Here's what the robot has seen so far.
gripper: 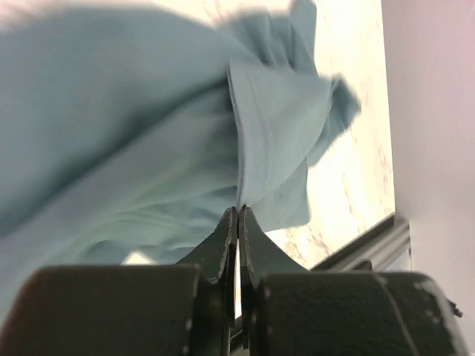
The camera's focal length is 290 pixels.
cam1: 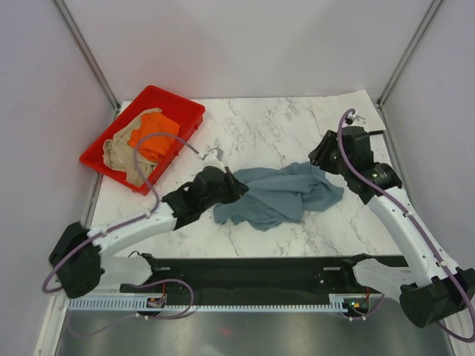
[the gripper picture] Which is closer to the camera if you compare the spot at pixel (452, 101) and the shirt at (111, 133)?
shirt at (111, 133)

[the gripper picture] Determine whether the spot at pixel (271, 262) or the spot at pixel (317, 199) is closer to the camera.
spot at pixel (271, 262)

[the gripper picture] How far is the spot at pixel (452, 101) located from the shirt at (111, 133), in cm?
62.8

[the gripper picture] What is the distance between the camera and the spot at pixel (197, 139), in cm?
23.6

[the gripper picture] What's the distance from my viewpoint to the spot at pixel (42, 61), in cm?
19.1

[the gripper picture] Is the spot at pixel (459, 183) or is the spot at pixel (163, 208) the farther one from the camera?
spot at pixel (459, 183)

